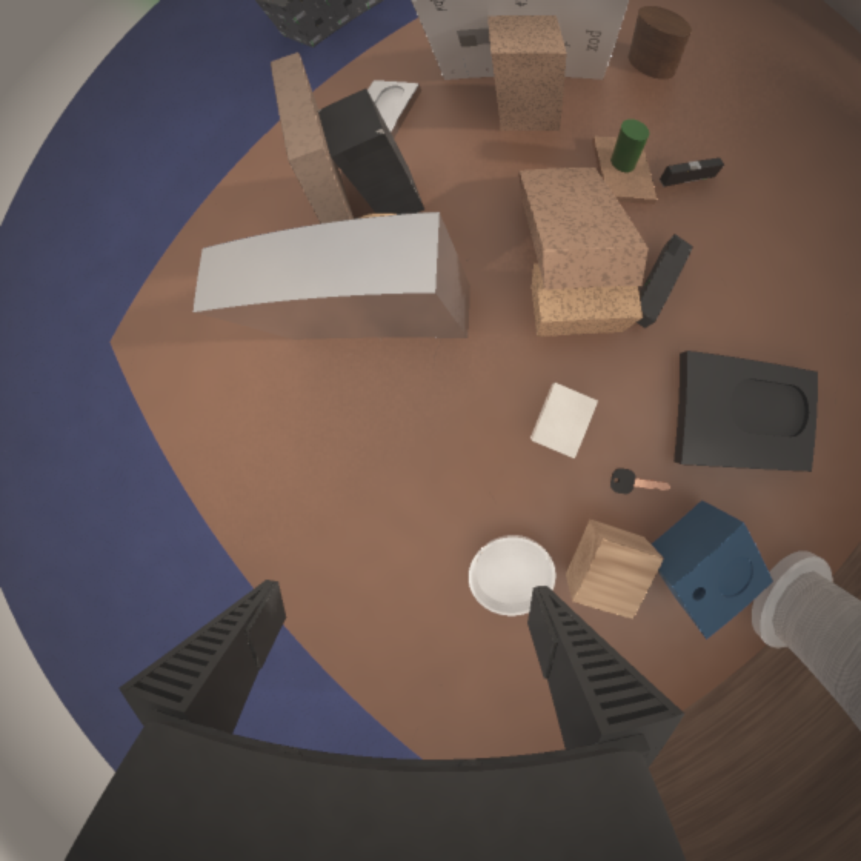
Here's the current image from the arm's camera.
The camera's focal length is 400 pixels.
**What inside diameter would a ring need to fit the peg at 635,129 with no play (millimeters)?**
about 21 mm

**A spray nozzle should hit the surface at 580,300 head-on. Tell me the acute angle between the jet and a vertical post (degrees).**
about 0 degrees

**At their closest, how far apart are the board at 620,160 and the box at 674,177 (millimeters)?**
about 10 mm

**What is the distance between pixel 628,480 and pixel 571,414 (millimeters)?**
about 71 mm

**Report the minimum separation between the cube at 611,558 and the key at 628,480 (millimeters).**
about 25 mm

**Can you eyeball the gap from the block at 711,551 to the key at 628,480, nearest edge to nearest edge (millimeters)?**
about 27 mm

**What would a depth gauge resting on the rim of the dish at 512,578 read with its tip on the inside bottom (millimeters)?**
about 12 mm

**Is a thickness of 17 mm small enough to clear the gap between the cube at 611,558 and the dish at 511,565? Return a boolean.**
false

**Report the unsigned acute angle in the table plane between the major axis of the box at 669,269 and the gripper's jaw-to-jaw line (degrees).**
about 57 degrees

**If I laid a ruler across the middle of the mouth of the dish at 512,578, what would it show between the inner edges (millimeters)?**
about 60 mm

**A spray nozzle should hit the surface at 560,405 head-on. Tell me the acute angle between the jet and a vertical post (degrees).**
about 0 degrees

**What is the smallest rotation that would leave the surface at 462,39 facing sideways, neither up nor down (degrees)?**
about 14 degrees

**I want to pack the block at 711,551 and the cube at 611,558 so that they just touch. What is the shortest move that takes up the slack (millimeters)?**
about 4 mm

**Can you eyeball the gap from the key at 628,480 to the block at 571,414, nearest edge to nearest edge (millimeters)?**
about 36 mm

